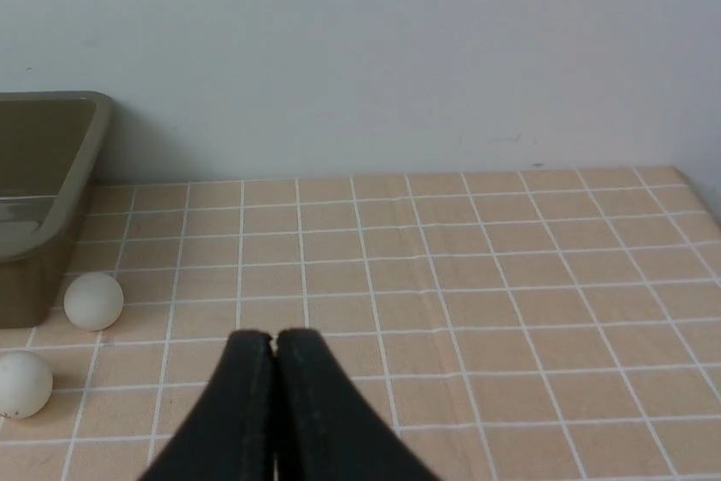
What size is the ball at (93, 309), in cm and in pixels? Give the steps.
Real size ≈ 3.9 cm
Edge pixels: (93, 272), (93, 330)
Size in pixels = 330 - 272 = 58 px
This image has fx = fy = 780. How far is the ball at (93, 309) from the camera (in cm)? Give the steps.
Distance = focal length · real size / size in pixels = 780 · 3.9 / 58 = 52.4 cm
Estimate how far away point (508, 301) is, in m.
0.537
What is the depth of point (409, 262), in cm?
58.0
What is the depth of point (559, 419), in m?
0.450
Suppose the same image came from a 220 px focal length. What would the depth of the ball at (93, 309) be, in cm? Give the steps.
Distance = focal length · real size / size in pixels = 220 · 3.9 / 58 = 14.8 cm
